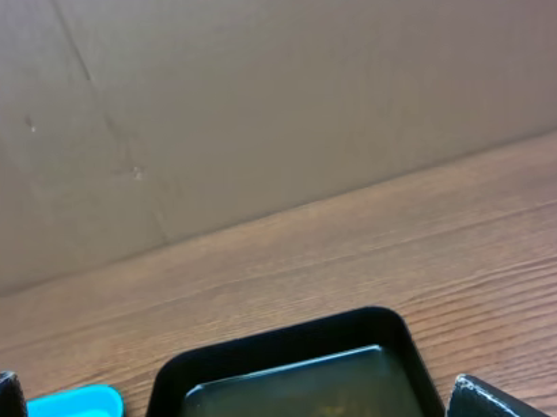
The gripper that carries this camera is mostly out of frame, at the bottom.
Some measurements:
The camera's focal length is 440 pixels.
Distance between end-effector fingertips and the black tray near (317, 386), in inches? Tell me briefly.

Around 9.9 in, I'd say.

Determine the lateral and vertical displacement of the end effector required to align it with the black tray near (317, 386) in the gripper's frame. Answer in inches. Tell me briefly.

It's 2.4 in to the right and 6.5 in down.

